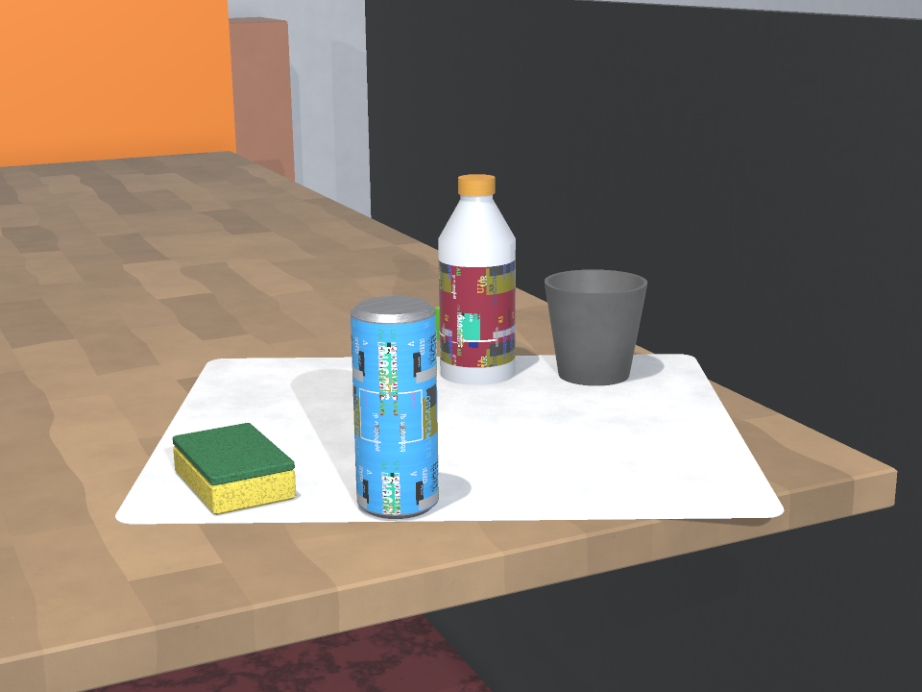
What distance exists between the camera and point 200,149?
2.374m

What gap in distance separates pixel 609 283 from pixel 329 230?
65.8cm

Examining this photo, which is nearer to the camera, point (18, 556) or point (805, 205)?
point (18, 556)

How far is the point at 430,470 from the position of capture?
0.833 meters

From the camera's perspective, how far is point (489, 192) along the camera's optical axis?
106.5cm

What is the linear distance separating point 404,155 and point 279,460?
1.569 m

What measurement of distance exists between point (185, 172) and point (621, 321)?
1272 mm

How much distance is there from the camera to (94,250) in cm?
160.2

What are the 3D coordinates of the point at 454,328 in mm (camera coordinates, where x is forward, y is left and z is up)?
(1082, 5, 15)

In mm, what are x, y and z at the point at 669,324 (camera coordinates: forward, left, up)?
(1652, -262, 27)

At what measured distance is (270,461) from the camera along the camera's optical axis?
858mm

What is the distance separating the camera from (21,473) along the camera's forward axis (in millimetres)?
915

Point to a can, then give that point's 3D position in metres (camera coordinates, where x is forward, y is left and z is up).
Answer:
(395, 406), at (0.808, 0.040, -0.037)

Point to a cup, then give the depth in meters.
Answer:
(594, 324), 1.061 meters

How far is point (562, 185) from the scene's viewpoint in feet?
6.094

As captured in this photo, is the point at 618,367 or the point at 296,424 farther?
the point at 618,367

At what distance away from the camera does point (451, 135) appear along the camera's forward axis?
217.6cm

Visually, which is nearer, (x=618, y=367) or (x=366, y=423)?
(x=366, y=423)

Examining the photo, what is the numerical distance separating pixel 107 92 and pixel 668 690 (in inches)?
53.76
